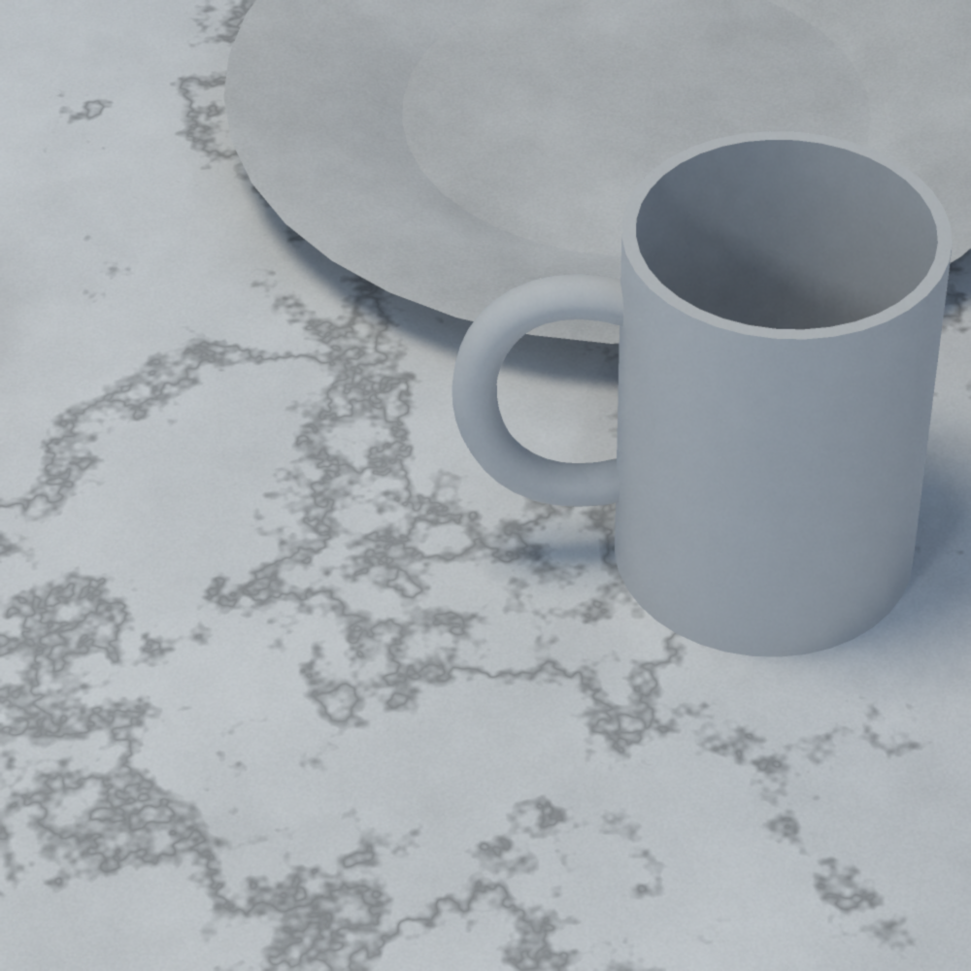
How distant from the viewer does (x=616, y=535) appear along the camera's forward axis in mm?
672

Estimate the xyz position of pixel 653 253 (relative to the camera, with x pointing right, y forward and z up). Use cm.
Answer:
(3.7, 63.9, 5.1)

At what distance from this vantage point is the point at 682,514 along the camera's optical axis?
63.3cm

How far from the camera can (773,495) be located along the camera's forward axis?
619 mm

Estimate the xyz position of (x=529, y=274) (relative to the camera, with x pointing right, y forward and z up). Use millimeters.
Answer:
(11, 734, 53)

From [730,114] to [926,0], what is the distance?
71 mm

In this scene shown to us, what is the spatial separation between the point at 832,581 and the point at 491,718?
0.081 metres

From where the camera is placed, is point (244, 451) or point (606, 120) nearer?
point (244, 451)

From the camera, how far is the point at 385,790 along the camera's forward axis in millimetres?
627

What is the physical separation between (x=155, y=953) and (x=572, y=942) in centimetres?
8.5

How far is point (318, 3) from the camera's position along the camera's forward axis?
81.7 cm

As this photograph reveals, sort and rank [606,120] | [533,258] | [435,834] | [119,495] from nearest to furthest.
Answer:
[435,834]
[119,495]
[533,258]
[606,120]

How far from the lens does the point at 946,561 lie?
67.4cm

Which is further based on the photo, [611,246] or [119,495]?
[611,246]

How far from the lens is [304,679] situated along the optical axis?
65.1 cm

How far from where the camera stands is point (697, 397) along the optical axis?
607 mm

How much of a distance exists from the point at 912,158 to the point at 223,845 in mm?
279

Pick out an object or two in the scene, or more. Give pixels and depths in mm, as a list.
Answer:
- mug (742, 418): 605 mm
